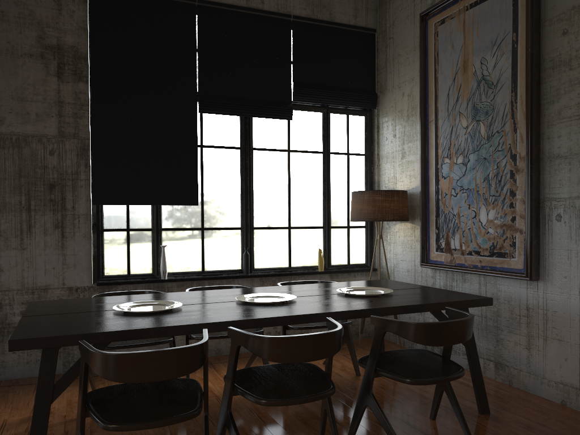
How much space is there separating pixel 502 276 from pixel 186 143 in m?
3.88

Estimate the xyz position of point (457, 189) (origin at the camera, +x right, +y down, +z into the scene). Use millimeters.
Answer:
(1890, -498, 5649)

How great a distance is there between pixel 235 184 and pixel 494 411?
3914 millimetres

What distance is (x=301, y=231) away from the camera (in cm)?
685

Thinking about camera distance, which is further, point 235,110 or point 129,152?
point 235,110

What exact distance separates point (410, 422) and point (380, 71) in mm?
4877

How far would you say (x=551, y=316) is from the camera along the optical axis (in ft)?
15.2

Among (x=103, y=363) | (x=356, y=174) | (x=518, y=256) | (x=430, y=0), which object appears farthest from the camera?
(x=356, y=174)

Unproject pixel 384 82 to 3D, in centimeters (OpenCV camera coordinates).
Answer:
(133, -211, 704)

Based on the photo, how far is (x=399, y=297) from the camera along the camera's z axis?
4.42m

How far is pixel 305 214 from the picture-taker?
6.87 meters

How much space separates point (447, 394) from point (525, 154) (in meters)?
2.34

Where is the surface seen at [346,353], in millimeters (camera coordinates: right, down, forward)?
(715, 1522, 6368)

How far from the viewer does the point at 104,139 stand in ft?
18.9

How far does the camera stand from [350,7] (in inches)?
275

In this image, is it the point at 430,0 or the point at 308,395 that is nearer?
the point at 308,395

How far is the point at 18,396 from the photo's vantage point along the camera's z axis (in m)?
4.89

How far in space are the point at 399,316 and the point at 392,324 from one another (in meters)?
3.44

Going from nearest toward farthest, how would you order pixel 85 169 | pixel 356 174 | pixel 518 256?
1. pixel 518 256
2. pixel 85 169
3. pixel 356 174

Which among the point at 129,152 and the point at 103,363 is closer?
the point at 103,363

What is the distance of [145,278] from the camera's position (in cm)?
601

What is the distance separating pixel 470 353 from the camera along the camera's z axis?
4353 mm

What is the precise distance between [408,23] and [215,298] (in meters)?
4.48
